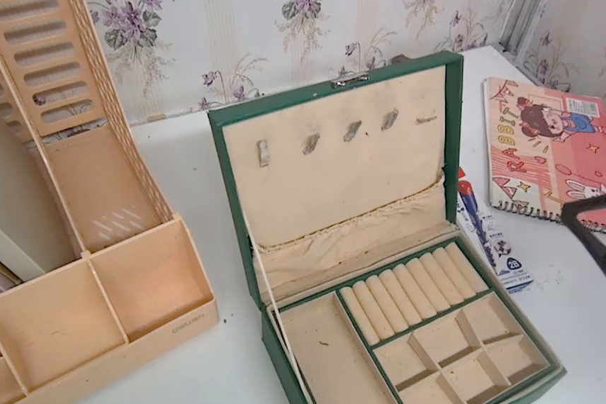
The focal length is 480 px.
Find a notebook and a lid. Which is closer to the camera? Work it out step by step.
Notebook: pixel (552, 154), depth: about 69.6 cm
Lid: pixel (339, 156), depth: about 43.0 cm
Compare the depths: 43.0 < 69.6
Answer: lid
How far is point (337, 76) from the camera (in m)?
0.80
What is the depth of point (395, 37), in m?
0.80
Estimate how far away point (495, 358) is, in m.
0.45
